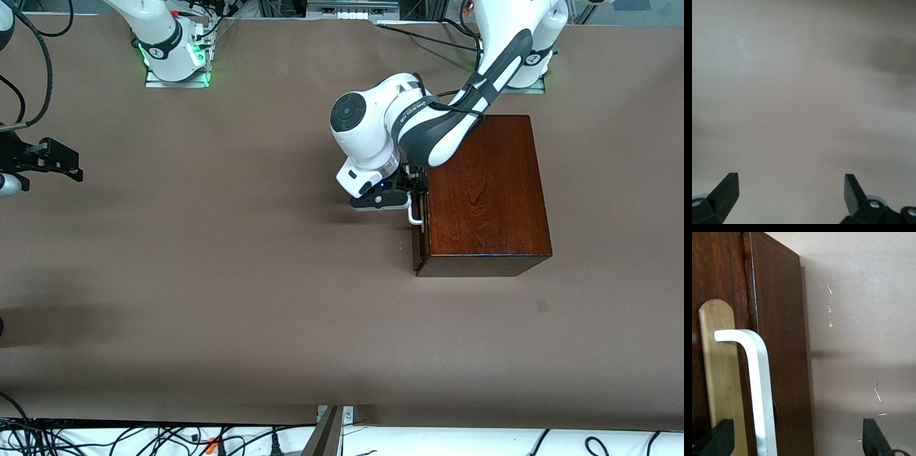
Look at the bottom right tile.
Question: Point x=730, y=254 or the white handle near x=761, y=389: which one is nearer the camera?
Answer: white handle near x=761, y=389

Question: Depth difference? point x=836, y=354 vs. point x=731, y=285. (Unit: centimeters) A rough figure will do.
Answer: 11

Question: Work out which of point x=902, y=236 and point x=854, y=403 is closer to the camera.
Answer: point x=902, y=236

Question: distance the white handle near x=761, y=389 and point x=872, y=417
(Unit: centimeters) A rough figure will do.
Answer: 18

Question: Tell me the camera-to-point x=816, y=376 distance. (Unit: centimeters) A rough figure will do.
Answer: 29

